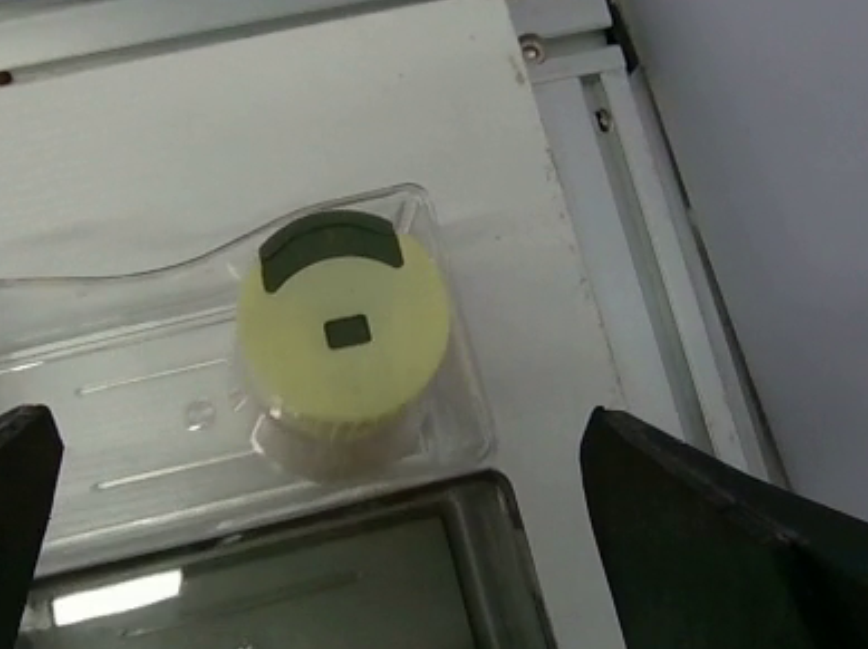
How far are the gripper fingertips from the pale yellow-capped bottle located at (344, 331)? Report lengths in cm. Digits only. 4.2
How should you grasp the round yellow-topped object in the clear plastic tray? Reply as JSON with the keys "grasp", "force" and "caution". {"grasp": "close on opposite sides of the round top", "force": "gentle but firm", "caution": "avoid catching the rim of the clear tray"}
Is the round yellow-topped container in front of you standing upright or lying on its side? It is standing upright.
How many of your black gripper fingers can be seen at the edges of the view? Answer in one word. Two
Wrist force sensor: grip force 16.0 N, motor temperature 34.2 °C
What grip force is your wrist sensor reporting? 16.0 N
